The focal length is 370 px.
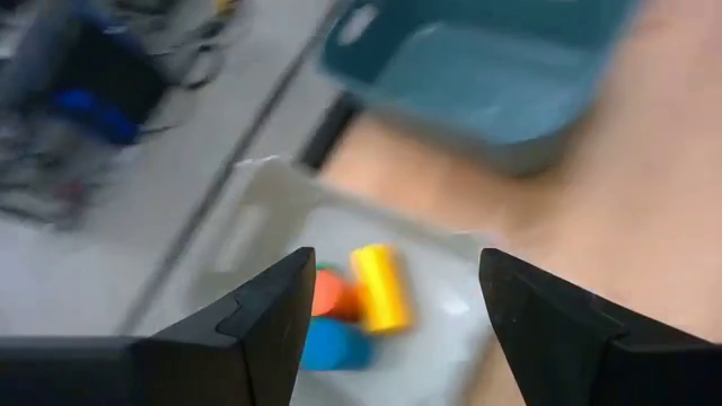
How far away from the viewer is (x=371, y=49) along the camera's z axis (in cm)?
33.7

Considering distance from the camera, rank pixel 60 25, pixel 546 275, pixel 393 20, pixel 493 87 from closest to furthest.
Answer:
pixel 546 275 → pixel 493 87 → pixel 393 20 → pixel 60 25

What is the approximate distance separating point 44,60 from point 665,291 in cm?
238.9

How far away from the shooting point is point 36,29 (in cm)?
170.3

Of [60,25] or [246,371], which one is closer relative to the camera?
[246,371]

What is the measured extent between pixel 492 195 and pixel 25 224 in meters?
2.80

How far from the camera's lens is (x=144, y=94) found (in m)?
2.06

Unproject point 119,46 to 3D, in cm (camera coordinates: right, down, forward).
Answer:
(-128.7, -84.2, 190.0)

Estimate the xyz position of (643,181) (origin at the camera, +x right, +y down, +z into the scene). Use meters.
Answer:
(0.187, -0.017, 0.241)

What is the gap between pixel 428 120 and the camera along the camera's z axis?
236mm

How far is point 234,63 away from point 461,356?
209.4 centimetres

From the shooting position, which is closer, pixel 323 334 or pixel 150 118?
pixel 323 334

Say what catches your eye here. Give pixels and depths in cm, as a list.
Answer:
- yellow cylinder [379, 289]: 25.3 cm
- blue block [334, 345]: 22.0 cm
- orange block [328, 294]: 23.3 cm

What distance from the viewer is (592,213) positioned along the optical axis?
246mm

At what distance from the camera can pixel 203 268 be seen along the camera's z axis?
10.82 inches

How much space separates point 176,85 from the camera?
2.12 m

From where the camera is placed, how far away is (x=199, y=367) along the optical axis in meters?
0.05

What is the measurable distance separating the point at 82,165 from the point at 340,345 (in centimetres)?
260.4
